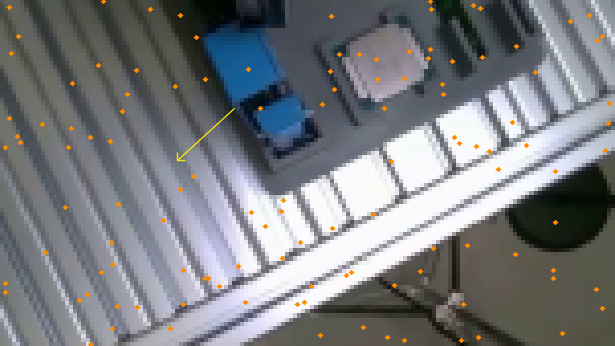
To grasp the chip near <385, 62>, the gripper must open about 1.9 in.
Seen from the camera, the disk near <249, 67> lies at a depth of 7.3 in.
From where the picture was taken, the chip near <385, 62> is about 12.7 in away.
